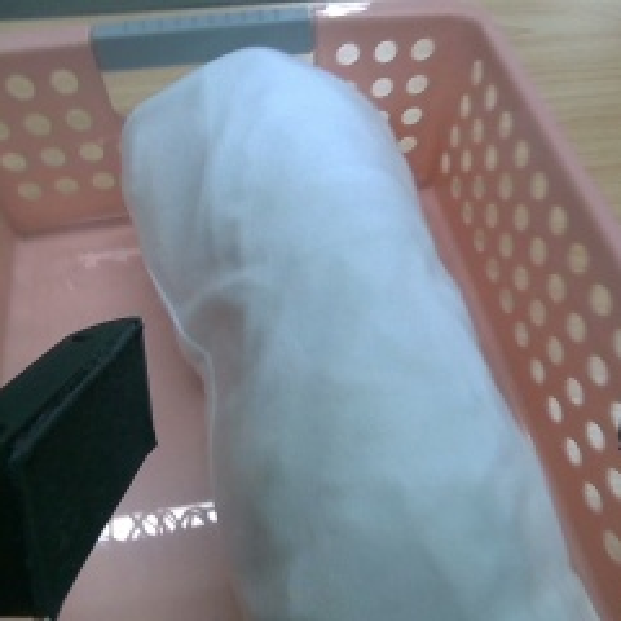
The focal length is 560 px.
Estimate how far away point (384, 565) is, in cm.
11.2
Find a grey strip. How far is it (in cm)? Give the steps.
Position in the image: (203, 37)
Edge pixels: (95, 48), (314, 26)
Apparent span = sqrt((314 - 95)^2 + (48 - 26)^2) = 220 px
Actual span: about 7.8 cm
Distance = focal length * actual span / apparent span = 560 * 7.8 / 220 = 19.9 cm
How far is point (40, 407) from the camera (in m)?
0.069
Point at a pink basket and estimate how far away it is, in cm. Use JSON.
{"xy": [552, 260], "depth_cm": 18.3}
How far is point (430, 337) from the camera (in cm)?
13.4
